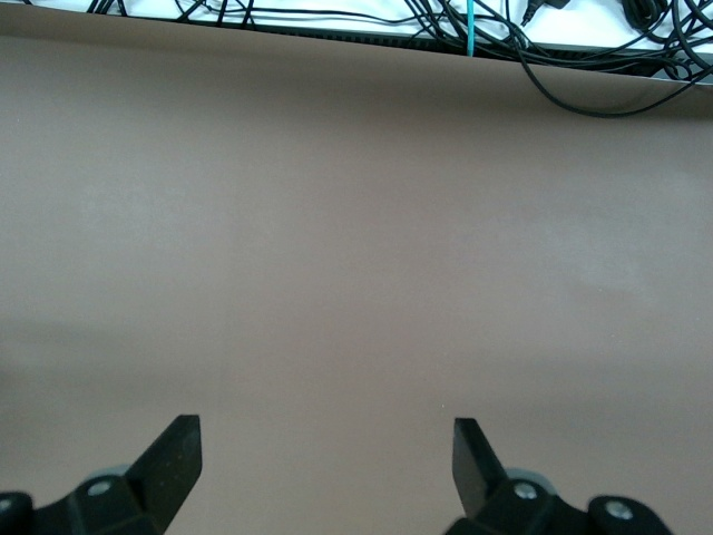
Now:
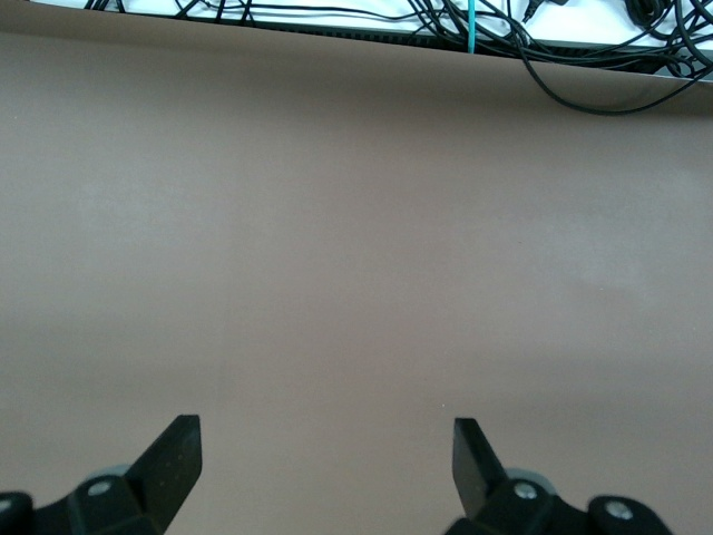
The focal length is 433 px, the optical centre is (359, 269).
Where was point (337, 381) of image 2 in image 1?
[337, 382]
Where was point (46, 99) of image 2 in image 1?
[48, 102]
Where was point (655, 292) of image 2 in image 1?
[654, 293]
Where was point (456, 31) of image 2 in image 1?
[455, 35]
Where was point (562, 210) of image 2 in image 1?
[560, 211]
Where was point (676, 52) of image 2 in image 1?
[674, 56]
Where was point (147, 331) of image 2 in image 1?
[148, 332]
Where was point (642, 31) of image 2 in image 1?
[639, 35]
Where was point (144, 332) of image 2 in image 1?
[145, 333]
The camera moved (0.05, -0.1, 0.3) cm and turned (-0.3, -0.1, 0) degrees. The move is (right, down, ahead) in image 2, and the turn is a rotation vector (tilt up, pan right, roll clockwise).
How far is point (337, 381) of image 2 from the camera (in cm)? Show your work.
Match in image 1: (337, 382)
Lens distortion: small
Without the rotation = (337, 382) rotated by (0.3, 0.1, 0) degrees = (338, 380)
Parallax in x = 338 - 337 = 1 px, too small to triangulate
Depth ≈ 57.1 cm
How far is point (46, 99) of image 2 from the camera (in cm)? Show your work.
Match in image 1: (48, 102)
Lens distortion: small
Without the rotation = (48, 102) rotated by (0.3, 0.1, 0) degrees = (49, 100)
Parallax in x = 49 - 46 = 3 px, too small to triangulate
Depth ≈ 56.2 cm
